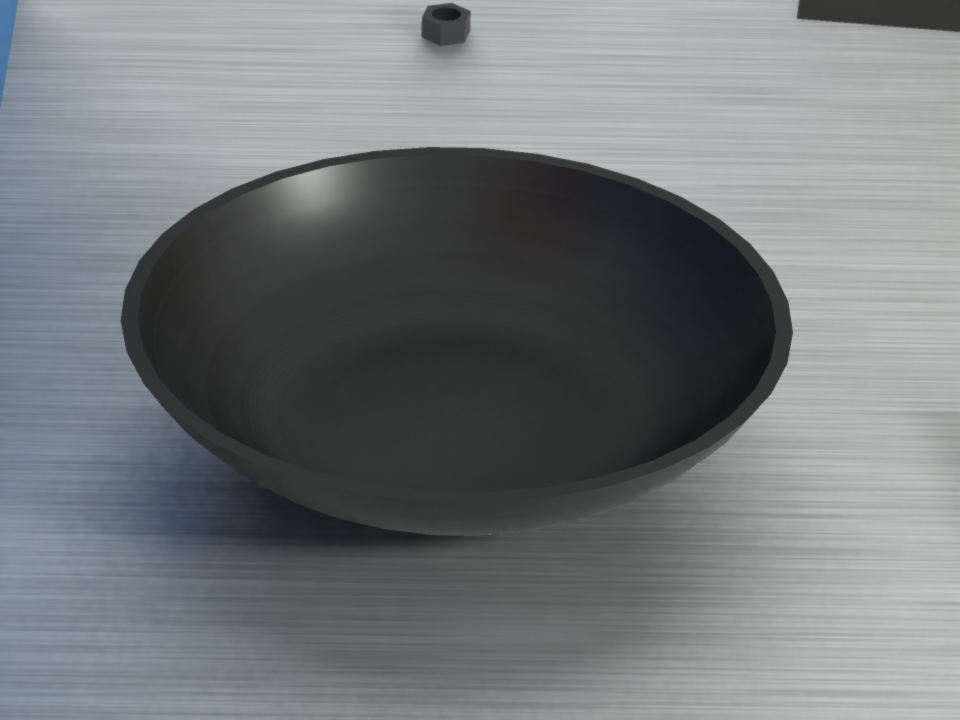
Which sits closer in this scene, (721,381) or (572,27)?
(721,381)

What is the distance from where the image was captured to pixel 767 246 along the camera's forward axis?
718 millimetres

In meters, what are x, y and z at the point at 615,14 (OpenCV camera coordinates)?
(0.030, -0.076, 0.800)

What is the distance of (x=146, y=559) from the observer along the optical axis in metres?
0.624

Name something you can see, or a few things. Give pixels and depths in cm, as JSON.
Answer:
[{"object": "nut", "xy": [446, 24], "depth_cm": 78.3}]

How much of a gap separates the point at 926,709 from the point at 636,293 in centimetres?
11.7

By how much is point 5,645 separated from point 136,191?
0.151 meters

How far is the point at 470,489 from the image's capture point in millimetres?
637

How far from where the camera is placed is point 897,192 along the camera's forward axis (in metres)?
0.737

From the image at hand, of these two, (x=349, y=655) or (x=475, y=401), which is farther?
(x=475, y=401)

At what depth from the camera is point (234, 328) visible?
0.667 m

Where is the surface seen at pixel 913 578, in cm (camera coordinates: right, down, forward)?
(7.4, 3.7, 62.5)

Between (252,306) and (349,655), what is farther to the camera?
(252,306)

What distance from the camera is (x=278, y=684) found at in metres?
0.596

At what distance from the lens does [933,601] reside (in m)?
0.620

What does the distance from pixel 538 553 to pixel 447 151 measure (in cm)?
9.9

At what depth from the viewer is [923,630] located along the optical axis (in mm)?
613

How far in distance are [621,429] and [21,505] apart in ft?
0.353
